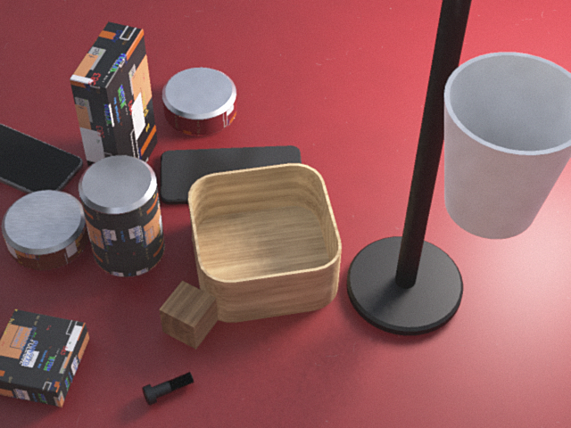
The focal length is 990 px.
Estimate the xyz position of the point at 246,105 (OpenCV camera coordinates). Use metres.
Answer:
(-0.046, -0.128, 1.164)

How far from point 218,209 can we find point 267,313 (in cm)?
13.8

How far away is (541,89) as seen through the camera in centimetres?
60.1

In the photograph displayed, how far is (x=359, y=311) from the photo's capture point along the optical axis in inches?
38.30

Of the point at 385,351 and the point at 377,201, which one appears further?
the point at 377,201

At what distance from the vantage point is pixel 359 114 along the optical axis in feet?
3.796

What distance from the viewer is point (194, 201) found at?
100.5 cm

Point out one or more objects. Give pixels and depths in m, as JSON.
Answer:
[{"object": "can", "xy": [45, 230], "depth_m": 0.998}, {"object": "box", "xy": [115, 96], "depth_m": 0.968}, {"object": "bolt", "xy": [166, 387], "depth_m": 0.909}]

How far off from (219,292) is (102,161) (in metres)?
0.171

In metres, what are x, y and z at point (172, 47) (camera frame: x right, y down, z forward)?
(-0.141, -0.207, 1.227)

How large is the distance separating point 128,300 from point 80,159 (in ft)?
0.643

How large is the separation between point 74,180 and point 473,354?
1.537 feet

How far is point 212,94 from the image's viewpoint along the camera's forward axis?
1125 millimetres

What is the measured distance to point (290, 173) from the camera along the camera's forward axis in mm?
1022

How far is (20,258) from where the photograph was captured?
0.995 meters

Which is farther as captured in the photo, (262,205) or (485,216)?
(262,205)

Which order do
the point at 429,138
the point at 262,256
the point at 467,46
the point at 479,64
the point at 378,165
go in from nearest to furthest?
1. the point at 479,64
2. the point at 429,138
3. the point at 262,256
4. the point at 378,165
5. the point at 467,46

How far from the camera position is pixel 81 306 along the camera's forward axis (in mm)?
982
